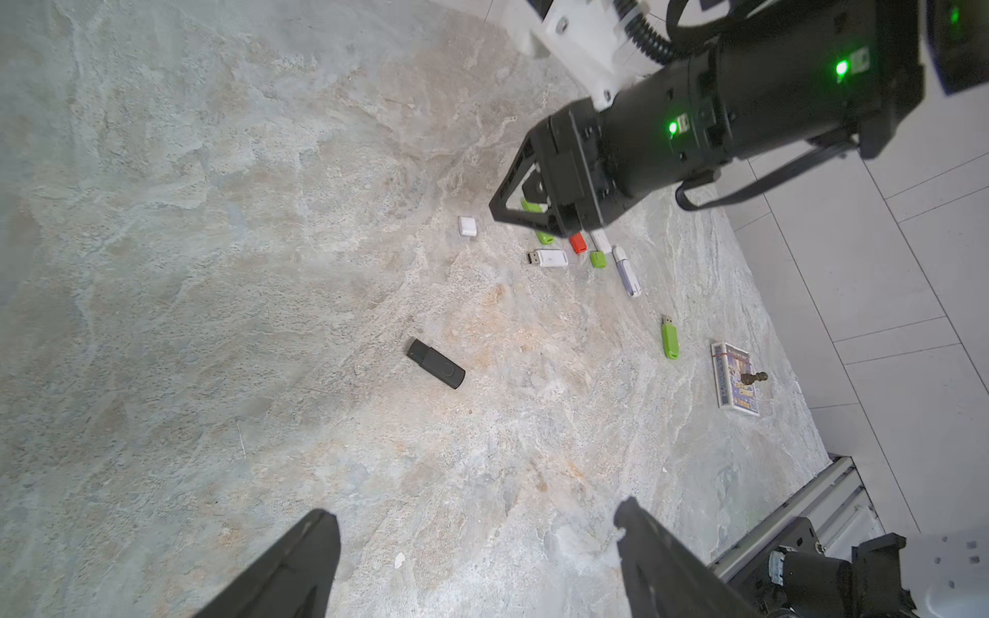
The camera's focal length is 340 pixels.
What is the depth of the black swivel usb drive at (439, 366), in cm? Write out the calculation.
Physical span ≈ 5.4 cm
Edge pixels: (409, 345), (462, 382)
Apparent span = sqrt((462 - 409)^2 + (382 - 345)^2) = 65 px
Depth = focal length * physical span / apparent span = 340 * 5.4 / 65 = 28.2 cm
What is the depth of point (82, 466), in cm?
18.8
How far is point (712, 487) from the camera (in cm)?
41.3
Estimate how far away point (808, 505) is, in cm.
48.7
